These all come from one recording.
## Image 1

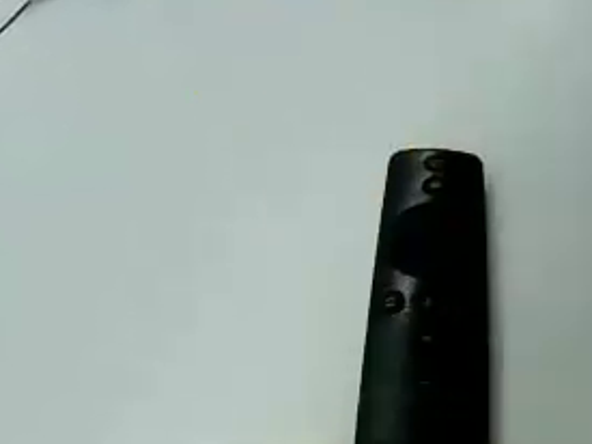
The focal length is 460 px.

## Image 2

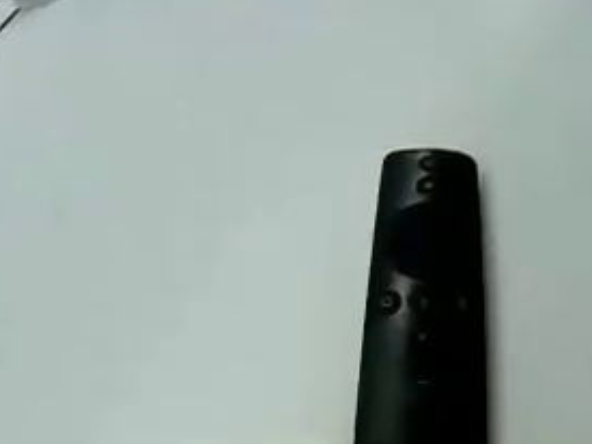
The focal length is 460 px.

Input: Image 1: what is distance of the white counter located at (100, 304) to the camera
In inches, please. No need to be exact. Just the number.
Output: 7
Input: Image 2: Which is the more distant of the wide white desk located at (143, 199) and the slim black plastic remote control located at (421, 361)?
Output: wide white desk
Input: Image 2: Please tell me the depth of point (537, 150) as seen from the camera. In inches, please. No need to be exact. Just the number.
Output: 7
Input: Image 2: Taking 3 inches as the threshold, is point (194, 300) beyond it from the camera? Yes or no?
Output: Yes.
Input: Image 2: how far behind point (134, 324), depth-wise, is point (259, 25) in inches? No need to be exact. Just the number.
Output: 5
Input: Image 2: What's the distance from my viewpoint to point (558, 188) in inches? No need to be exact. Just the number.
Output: 6
